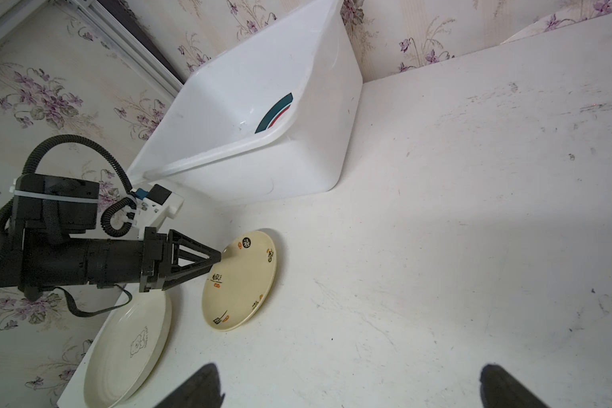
Q: how far to the cream plate near (x=240, y=279) from the fingertips
(Unit: centimetres) Just the number.
A: 38.1
